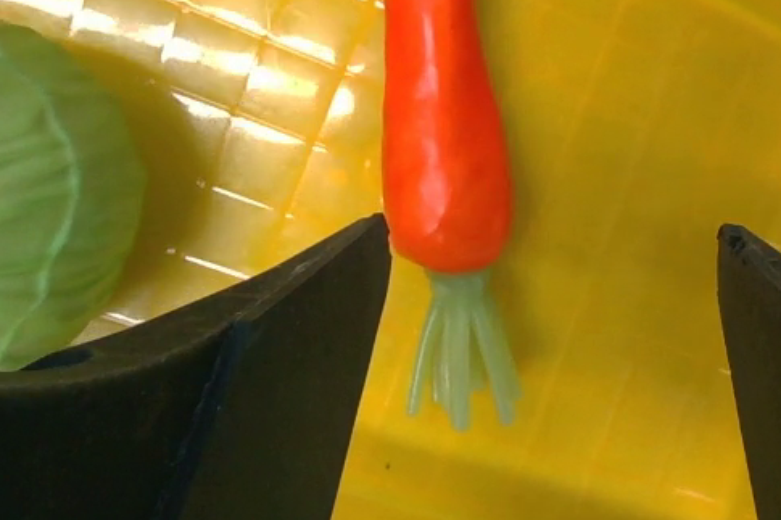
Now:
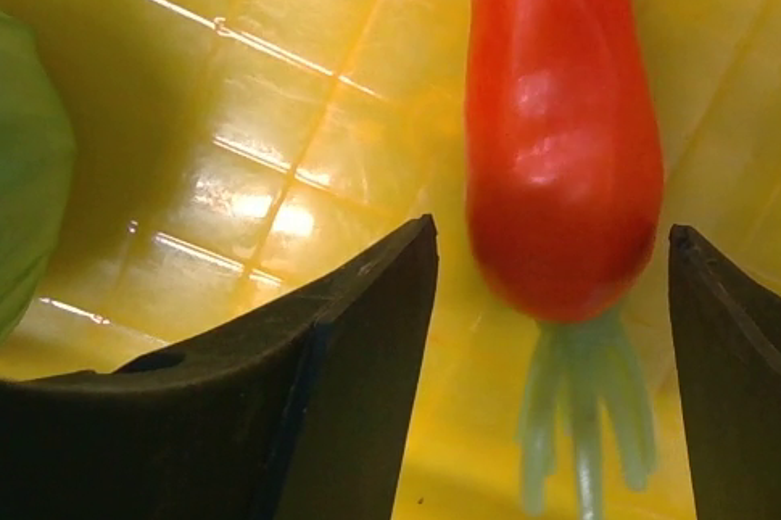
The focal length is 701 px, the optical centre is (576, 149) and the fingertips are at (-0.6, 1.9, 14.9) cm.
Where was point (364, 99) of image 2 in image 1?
[332, 156]
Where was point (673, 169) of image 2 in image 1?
[546, 189]
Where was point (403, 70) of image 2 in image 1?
[357, 135]
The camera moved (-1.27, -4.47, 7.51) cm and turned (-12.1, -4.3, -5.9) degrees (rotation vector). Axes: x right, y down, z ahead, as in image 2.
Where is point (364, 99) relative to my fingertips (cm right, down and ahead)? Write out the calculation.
In image 1: (332, 156)
Lens distortion: small
With the camera's turn undone = (332, 156) rotated by (12.1, 4.3, 5.9) degrees = (393, -15)
Parallax in y = -15 − 99 = -114 px
Pixels from centre = -15 − 149 = -164 px
Depth = (focal length × move down − pixels from centre × move ahead) / parallax = (701 × (-4.47) − (-164) × 7.51) / (-114) = (-3133.47 − (-1231.64)) / (-114) = -1901.83 / (-114) = 16.7 cm
Right of the camera = (x − centre x) × depth / focal length = (364 − 576) × 16.7 / 701 = -5.1 cm
Down from the camera = (y − centre y) × depth / focal length = (99 − 149) × 16.7 / 701 = -1.2 cm
From the fingertips = (right, down, depth) − fingertips = (-5.1, -1.2, 16.7) − (-0.6, 1.9, 14.9) = (-4.5, -3.1, 1.8) cm
Between the fingers? no
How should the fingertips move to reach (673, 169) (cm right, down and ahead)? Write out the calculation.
In image 1: (546, 189)
Lens distortion: small
With the camera's turn undone = (546, 189) rotated by (12.1, 4.3, 5.9) degrees = (602, 40)
Parallax in y = 40 − 169 = -129 px
Pixels from centre = 40 − 149 = -109 px
Depth = (focal length × move down − pixels from centre × move ahead) / parallax = (701 × (-4.47) − (-109) × 7.51) / (-129) = (-3133.47 − (-818.59)) / (-129) = -2314.88 / (-129) = 17.9 cm
Right of the camera = (x − centre x) × depth / focal length = (673 − 576) × 17.9 / 701 = 2.5 cm
Down from the camera = (y − centre y) × depth / focal length = (169 − 149) × 17.9 / 701 = 0.5 cm
From the fingertips = (right, down, depth) − fingertips = (2.5, 0.5, 17.9) − (-0.6, 1.9, 14.9) = (3.1, -1.4, 3.0) cm
Between the fingers? no
